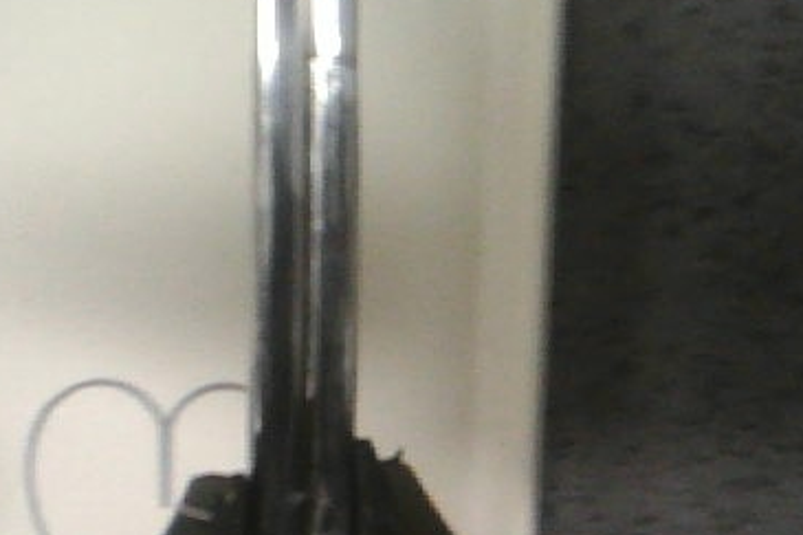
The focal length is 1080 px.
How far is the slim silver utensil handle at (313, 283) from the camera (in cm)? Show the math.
Physical span ≈ 1.0 cm
Edges: (257, 283), (352, 284)
Apparent span = √((352 - 257)² + (284 - 283)²) = 95 px
Distance from the camera = focal length · physical span / apparent span = 1080 · 1.0 / 95 = 11.4 cm
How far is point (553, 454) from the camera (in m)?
0.19
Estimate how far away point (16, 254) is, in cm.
18.6
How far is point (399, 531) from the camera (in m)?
0.10
